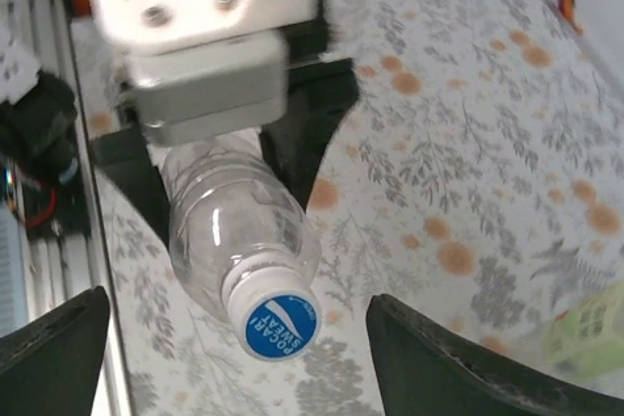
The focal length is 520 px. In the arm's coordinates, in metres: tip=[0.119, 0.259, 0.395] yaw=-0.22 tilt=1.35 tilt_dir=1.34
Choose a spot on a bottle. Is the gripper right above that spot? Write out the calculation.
Bottle: at (245, 243)
Where the gripper would land: (235, 324)
Gap right in the picture ≈ 0.003 m
Gap up in the picture ≈ 0.036 m
Picture right, in the arm's axes = (cos(yaw), sin(yaw)) = (cos(-0.22), sin(-0.22)) = (0.976, -0.218)
Picture up, in the arm's axes = (-sin(yaw), cos(yaw)) = (0.218, 0.976)
Move = gap right · picture right + gap up · picture up = 0.003 · (0.976, -0.218) + 0.036 · (0.218, 0.976) = (0.011, 0.034) m
Target = tip + move = (0.119, 0.259) + (0.011, 0.034) = (0.130, 0.293) m
Distance to move = √(0.011² + 0.034²) = 0.036 m
Lined up (within 0.02 m)? 0.036 ≥ 0.02, so no
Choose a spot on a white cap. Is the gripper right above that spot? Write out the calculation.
White cap: at (271, 306)
Where the gripper would land: (235, 324)
Gap right in the picture ≈ 0.011 m
Gap up in the picture ≈ 0.005 m
Picture right, in the arm's axes = (cos(yaw), sin(yaw)) = (cos(-0.22), sin(-0.22)) = (0.976, -0.218)
Picture up, in the arm's axes = (-sin(yaw), cos(yaw)) = (0.218, 0.976)
Move = gap right · picture right + gap up · picture up = 0.011 · (0.976, -0.218) + 0.005 · (0.218, 0.976) = (0.012, 0.002) m
Target = tip + move = (0.119, 0.259) + (0.012, 0.002) = (0.131, 0.261) m
Distance to move = √(0.012² + 0.002²) = 0.012 m
Lined up (within 0.02 m)? 0.012 < 0.02, so yes
